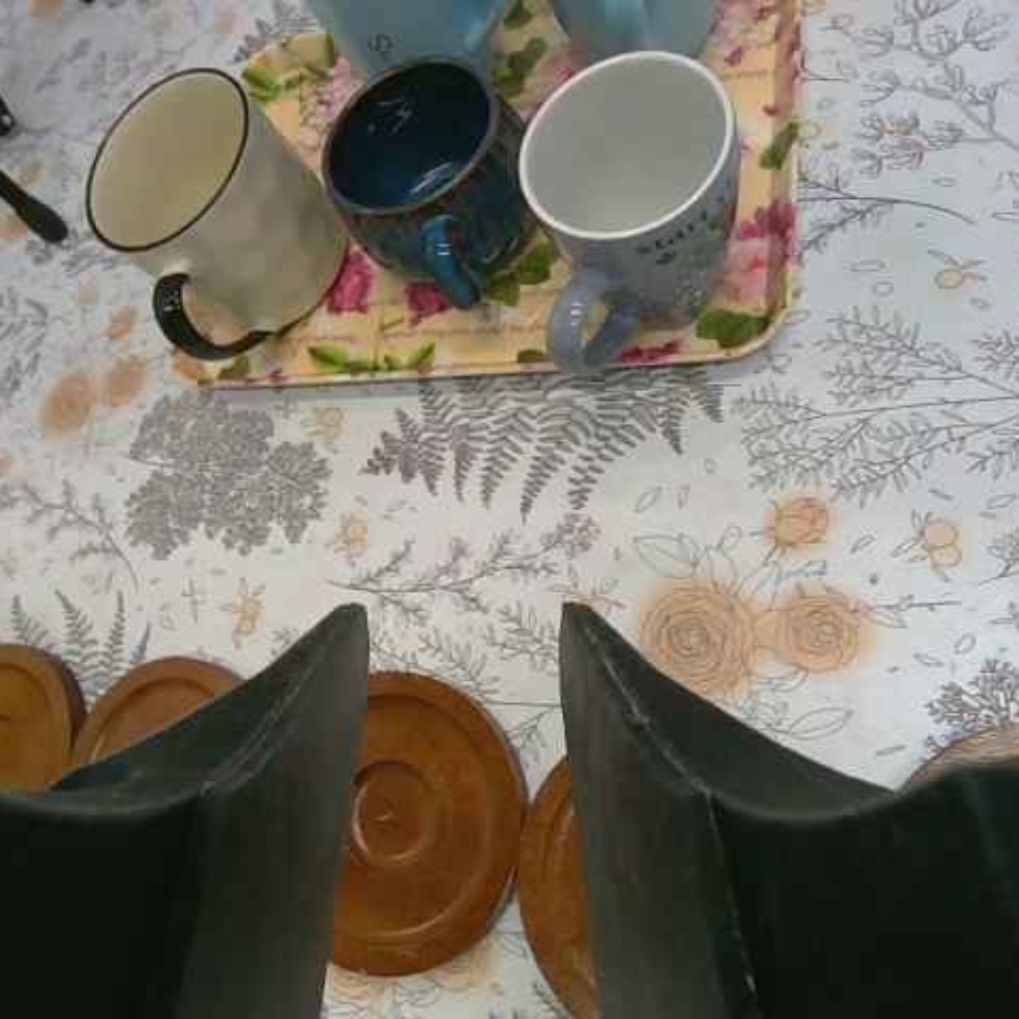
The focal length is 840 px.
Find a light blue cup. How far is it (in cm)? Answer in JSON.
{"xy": [603, 30], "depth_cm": 33.5}
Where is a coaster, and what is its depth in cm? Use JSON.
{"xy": [429, 860], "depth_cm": 30.8}
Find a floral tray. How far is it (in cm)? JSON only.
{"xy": [381, 327], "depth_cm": 39.2}
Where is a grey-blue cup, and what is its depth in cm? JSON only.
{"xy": [631, 149], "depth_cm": 28.4}
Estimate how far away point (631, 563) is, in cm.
31.8
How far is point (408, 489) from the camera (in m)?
0.365
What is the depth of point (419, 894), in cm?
30.5
